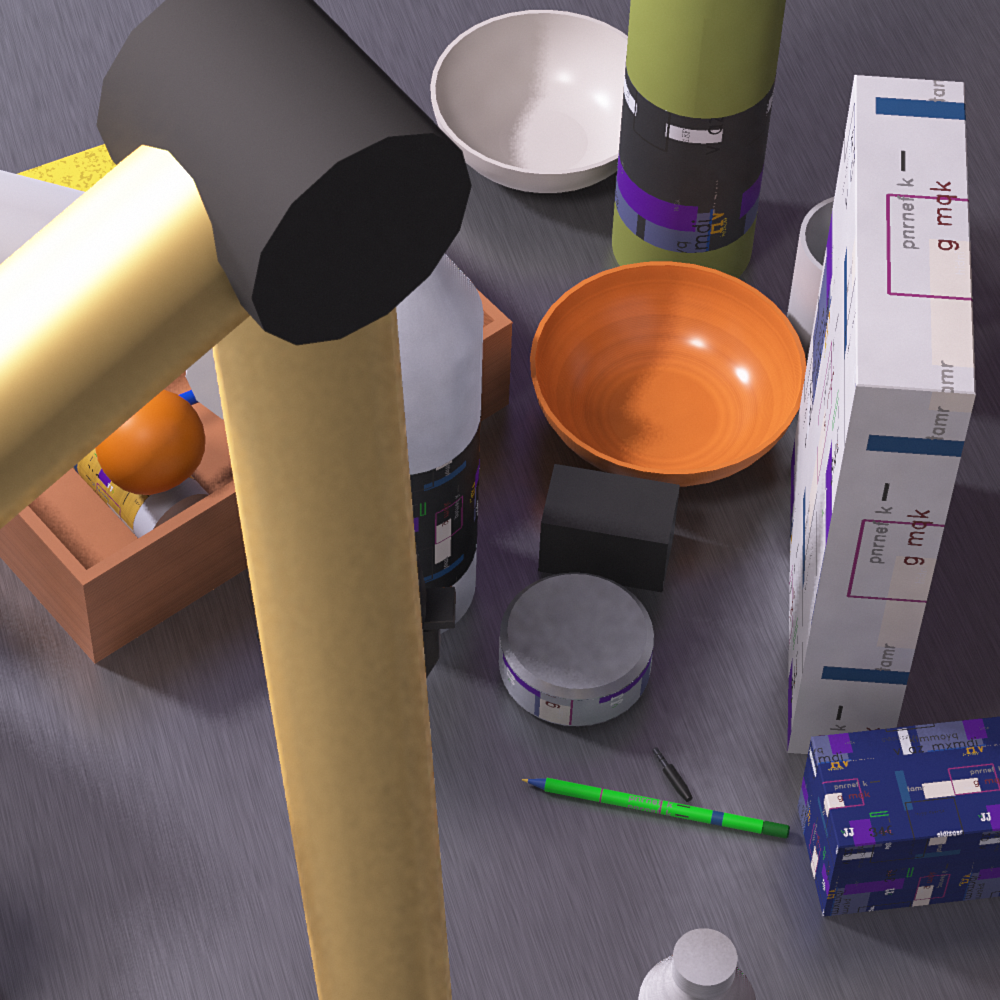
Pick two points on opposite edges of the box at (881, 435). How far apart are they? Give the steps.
Real span ≈ 35.7 cm
Edge pixels: (832, 733), (940, 81)
Apparent span = sqrt((940 - 832)^2 + (733 - 81)^2) = 661 px
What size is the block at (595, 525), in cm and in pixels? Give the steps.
Real span ≈ 7.4 cm
Edge pixels: (542, 517), (672, 538)
Apparent span = sqrt((672 - 542)^2 + (538 - 517)^2) = 132 px
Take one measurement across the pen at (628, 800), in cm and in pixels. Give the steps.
Real span ≈ 14.6 cm
Edge pixels: (522, 779), (788, 832)
Apparent span = sqrt((788 - 522)^2 + (832 - 779)^2) = 271 px
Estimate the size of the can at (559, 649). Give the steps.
Real span ≈ 8.4 cm
Edge pixels: (499, 649), (652, 649)
Apparent span = 652 - 499 = 153 px
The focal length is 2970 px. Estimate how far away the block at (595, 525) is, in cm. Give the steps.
Distance from the camera = focal length * real span / apparent span = 2970 * 7.4 / 132 = 166.5 cm
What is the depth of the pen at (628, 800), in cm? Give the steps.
Distance from the camera = focal length * real span / apparent span = 2970 * 14.6 / 271 = 160.0 cm
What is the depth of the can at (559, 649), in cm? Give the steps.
Distance from the camera = focal length * real span / apparent span = 2970 * 8.4 / 153 = 163.1 cm
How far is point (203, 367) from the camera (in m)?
1.22
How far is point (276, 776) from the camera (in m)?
1.61
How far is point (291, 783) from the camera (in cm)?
109.5
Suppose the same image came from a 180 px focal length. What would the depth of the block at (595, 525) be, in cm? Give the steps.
Distance from the camera = focal length * real span / apparent span = 180 * 7.4 / 132 = 10.1 cm
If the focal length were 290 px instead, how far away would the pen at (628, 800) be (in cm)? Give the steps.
Distance from the camera = focal length * real span / apparent span = 290 * 14.6 / 271 = 15.6 cm
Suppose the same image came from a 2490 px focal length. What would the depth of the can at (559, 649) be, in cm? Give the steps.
Distance from the camera = focal length * real span / apparent span = 2490 * 8.4 / 153 = 136.7 cm
